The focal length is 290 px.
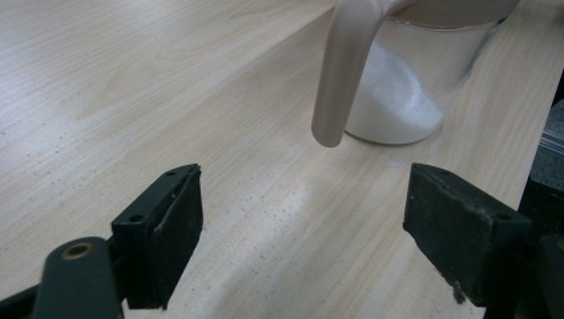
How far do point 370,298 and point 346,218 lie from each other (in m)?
0.039

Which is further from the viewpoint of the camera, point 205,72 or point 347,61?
point 205,72

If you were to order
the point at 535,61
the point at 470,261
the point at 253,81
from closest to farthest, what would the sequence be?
the point at 470,261 → the point at 253,81 → the point at 535,61

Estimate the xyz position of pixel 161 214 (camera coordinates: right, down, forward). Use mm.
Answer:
(-30, 13, 71)

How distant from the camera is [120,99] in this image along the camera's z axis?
0.200 metres

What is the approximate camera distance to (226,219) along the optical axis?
0.149 m

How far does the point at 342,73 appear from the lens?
4.61 inches

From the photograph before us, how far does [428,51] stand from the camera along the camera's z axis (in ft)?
0.434

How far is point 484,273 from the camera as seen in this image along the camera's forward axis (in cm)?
6.6

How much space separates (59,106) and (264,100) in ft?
0.454

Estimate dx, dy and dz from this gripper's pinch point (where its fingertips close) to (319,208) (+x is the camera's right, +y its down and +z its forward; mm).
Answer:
(10, 18, 40)

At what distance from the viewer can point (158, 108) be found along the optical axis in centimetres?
19.5

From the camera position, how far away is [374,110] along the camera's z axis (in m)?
0.168

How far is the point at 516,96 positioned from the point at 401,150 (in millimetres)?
112

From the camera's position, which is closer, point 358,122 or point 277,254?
point 277,254

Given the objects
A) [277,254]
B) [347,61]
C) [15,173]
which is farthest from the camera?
[15,173]

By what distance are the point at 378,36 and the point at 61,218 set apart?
179mm

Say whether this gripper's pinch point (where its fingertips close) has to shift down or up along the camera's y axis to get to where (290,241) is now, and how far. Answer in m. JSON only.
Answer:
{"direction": "down", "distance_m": 0.033}

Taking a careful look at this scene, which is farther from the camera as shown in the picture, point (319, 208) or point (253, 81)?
point (253, 81)

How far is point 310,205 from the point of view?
0.154 metres

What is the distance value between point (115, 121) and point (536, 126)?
0.278 meters

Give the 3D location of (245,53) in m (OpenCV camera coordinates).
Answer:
(-0.030, -0.087, 0.235)

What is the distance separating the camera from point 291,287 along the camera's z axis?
0.130m

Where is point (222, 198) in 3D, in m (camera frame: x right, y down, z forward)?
(-0.032, 0.021, 0.156)

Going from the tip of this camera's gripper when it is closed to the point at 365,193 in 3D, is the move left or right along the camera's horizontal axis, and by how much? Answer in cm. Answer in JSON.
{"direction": "right", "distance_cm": 3.6}

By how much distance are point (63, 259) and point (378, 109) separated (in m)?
0.156

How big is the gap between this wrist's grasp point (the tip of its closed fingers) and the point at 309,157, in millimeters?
61
